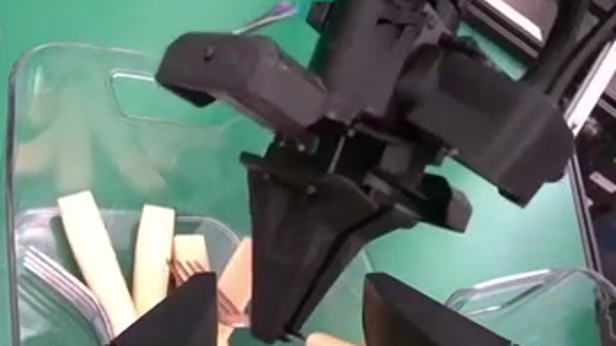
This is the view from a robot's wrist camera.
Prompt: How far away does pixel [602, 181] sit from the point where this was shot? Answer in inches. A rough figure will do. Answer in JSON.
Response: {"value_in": 36}

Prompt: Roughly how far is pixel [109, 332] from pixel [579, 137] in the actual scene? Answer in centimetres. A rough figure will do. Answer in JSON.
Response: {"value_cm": 82}

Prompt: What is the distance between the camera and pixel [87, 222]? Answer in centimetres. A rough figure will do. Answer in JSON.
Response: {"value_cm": 28}

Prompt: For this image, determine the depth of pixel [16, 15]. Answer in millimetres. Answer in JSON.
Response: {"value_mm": 364}

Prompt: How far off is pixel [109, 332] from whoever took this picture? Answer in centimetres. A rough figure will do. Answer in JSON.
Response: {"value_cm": 25}

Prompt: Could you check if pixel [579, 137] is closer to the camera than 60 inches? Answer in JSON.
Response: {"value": true}

